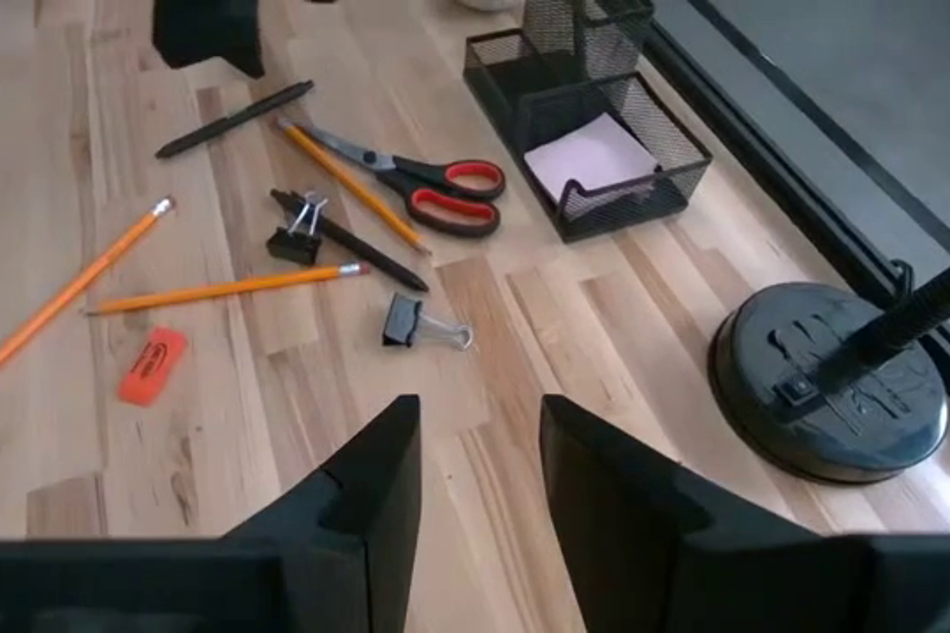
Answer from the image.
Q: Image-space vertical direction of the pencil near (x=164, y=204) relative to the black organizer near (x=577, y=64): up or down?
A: down
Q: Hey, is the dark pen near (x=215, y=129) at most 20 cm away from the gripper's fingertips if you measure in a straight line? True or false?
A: false
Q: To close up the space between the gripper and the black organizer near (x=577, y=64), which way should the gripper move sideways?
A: right
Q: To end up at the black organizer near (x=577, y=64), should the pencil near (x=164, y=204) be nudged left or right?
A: right
